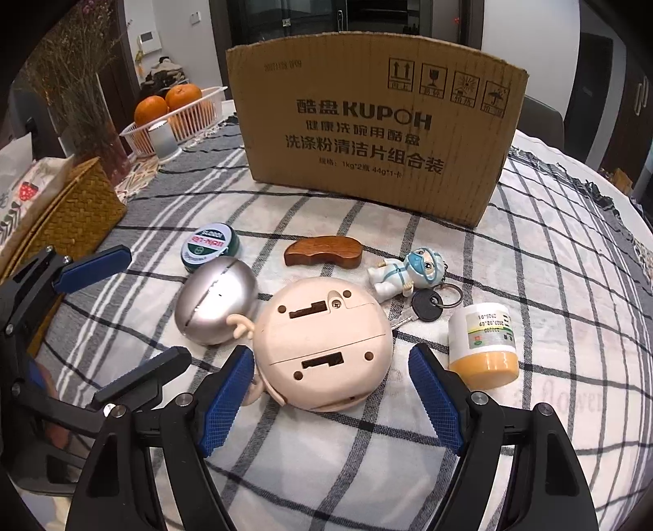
Give me the depth of point x=470, y=284. Answer in a sentence.
=> The estimated depth of point x=470, y=284 from the camera is 166 millimetres.
Tell me the depth offset from point x=242, y=238 to point x=121, y=210. Answer in a sentence.
=> Relative to the camera, point x=121, y=210 is deeper than point x=242, y=238 by 38 millimetres.
I want to know how far point x=491, y=400 is from the camera. Tell me briefly.
=> The photo places point x=491, y=400 at a depth of 67 millimetres.
what depth is point x=218, y=298 at
Tell me briefly.
=> The depth at point x=218, y=298 is 136 millimetres.
How far off is point x=470, y=284 from point x=218, y=298? Answer in a sentence.
=> The segment joining point x=218, y=298 and point x=470, y=284 has a length of 171 millimetres.
Compute the depth of point x=284, y=160 in camera coordinates. Tell me briefly.
=> Point x=284, y=160 is at a depth of 213 millimetres.
Point x=519, y=321 — depth? Tell me briefly.
=> Point x=519, y=321 appears at a camera distance of 145 millimetres.
